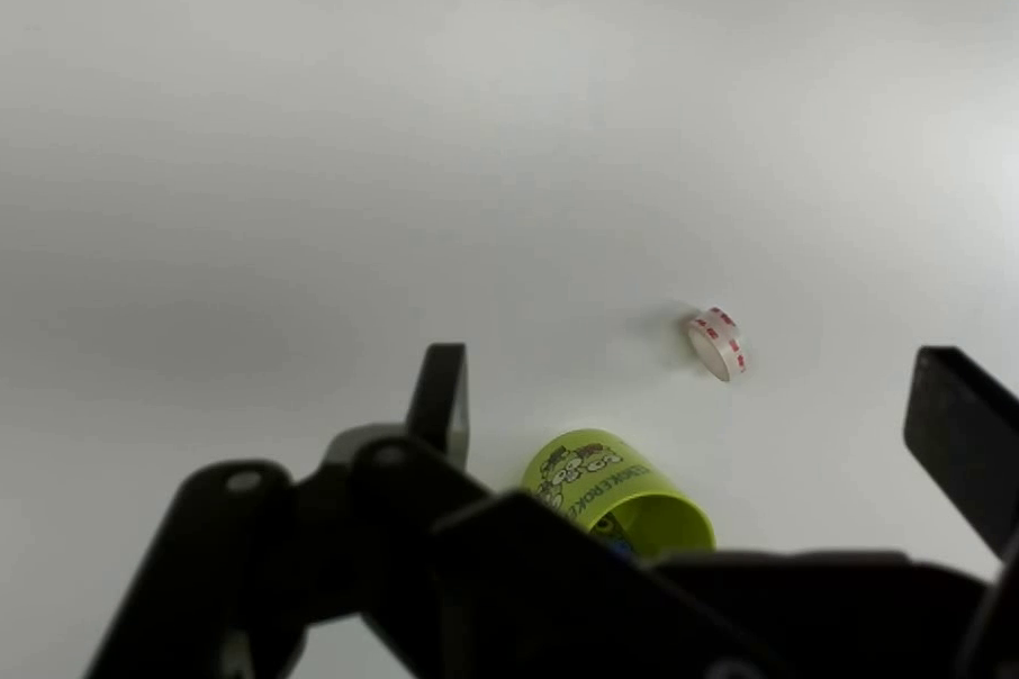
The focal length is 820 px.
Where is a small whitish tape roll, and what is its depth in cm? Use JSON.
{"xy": [717, 337], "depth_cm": 49.1}
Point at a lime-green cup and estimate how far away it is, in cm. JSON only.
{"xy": [592, 478], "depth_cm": 45.4}
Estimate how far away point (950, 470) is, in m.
0.145
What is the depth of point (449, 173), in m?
0.460
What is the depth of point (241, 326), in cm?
44.3
